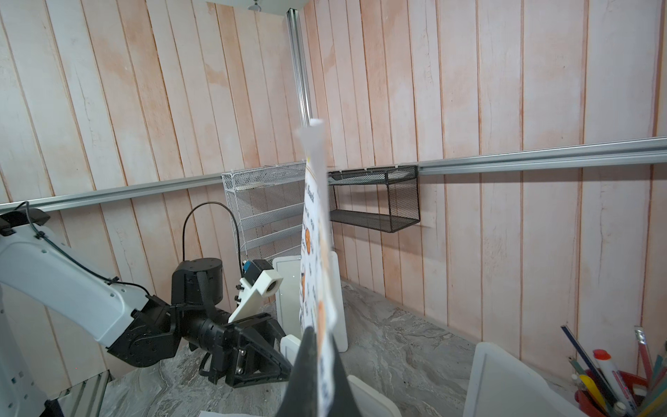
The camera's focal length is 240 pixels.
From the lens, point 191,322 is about 33.5 cm away.
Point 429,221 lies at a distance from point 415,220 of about 6.4 cm.
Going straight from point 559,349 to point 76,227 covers 108.4 cm.
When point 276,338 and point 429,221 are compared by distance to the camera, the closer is point 276,338.
